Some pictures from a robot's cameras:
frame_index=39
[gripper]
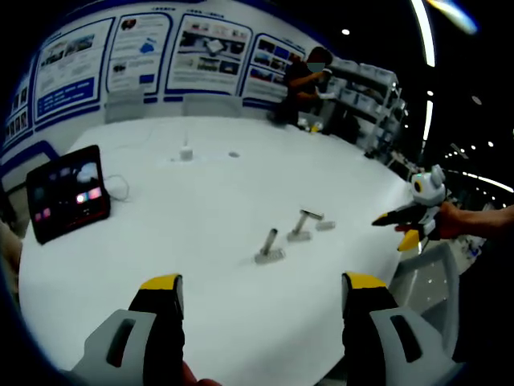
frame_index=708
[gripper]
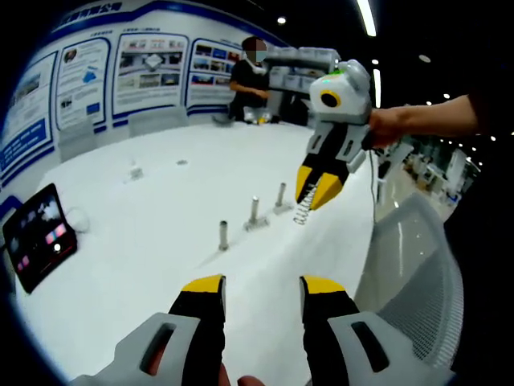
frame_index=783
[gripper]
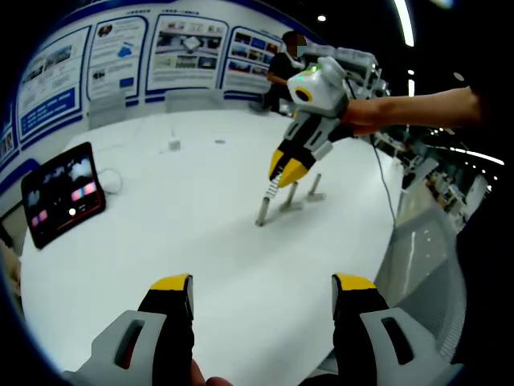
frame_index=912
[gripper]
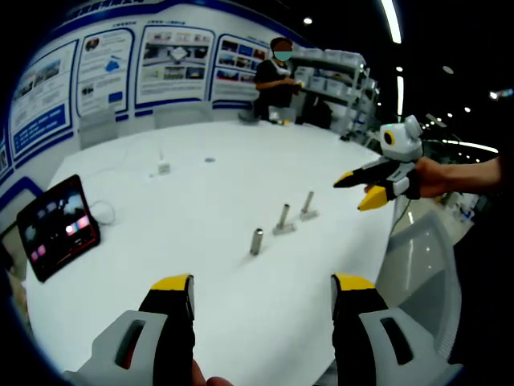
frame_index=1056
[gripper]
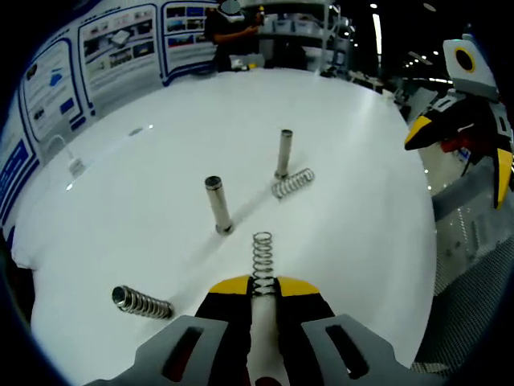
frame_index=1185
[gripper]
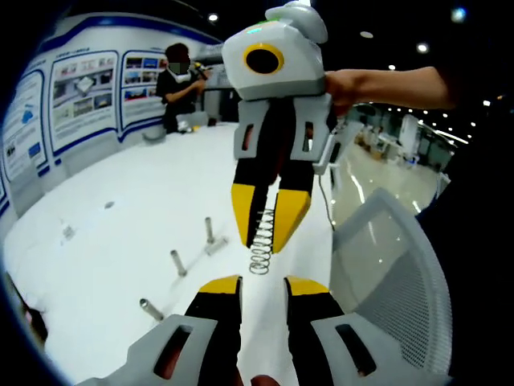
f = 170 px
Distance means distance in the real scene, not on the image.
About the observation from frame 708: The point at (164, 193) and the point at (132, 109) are 190.3 cm apart.
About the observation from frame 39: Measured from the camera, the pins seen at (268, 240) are 26.2 cm away.
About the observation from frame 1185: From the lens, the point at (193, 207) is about 41.0 cm away.
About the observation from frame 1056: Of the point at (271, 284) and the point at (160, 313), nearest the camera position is the point at (160, 313).
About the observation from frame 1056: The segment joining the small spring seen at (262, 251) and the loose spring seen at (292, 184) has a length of 8.8 cm.
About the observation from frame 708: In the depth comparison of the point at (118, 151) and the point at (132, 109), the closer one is the point at (118, 151).
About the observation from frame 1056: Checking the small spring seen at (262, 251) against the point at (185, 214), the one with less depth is the small spring seen at (262, 251).
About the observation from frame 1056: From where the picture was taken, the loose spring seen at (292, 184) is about 19.0 cm away.
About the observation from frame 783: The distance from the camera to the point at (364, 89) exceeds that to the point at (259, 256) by 135.5 cm.
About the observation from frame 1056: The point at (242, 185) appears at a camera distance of 18.8 cm.
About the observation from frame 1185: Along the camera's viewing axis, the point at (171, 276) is 23.9 cm out.
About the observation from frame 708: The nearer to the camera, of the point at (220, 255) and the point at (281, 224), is the point at (220, 255).
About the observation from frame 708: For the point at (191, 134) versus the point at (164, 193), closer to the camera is the point at (164, 193).
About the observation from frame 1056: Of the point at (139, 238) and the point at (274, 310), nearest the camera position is the point at (274, 310).
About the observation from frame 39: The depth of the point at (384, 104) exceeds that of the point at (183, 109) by 63.7 cm.
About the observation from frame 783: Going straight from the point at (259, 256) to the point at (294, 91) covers 24.7 cm.
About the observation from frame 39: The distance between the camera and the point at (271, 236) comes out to 25.5 cm.
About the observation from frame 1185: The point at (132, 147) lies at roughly 87.1 cm from the camera.
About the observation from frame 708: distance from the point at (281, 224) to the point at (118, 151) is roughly 79.5 cm
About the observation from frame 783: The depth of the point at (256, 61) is 198.9 cm.
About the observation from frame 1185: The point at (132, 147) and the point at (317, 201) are 113.9 cm apart.
